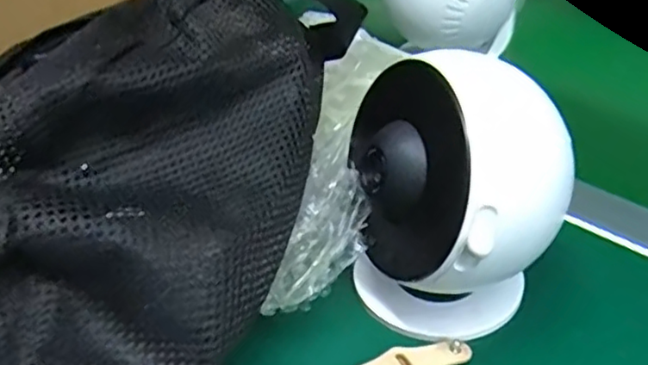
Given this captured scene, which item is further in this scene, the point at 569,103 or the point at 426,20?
the point at 569,103

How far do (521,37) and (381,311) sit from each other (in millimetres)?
679

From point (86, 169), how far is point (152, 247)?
42 millimetres

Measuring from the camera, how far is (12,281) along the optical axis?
0.740 feet

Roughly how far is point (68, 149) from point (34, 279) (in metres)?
0.055

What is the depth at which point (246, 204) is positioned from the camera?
296mm

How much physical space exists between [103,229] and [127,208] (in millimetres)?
14

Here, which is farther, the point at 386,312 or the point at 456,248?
the point at 386,312

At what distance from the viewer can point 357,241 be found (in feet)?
0.991

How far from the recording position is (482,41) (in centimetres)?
54.3

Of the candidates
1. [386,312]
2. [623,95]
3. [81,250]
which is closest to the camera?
[81,250]

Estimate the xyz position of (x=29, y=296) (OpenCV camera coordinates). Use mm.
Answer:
(-104, 40, 227)

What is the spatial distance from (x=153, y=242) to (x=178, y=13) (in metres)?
0.114

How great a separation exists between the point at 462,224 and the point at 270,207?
9.4cm

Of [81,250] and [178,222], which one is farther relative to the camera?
[178,222]

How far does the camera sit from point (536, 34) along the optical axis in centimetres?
88.8

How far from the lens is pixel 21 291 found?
0.743 feet

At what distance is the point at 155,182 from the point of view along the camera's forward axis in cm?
27.9

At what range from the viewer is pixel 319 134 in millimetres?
332

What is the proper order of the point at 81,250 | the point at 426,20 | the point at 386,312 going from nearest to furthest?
the point at 81,250, the point at 386,312, the point at 426,20

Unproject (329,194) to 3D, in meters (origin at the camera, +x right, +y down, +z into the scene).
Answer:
(0.003, 0.006, 0.324)

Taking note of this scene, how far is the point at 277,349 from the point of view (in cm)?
31.4

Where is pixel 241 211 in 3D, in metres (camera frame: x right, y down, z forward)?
(-0.038, 0.013, 0.294)
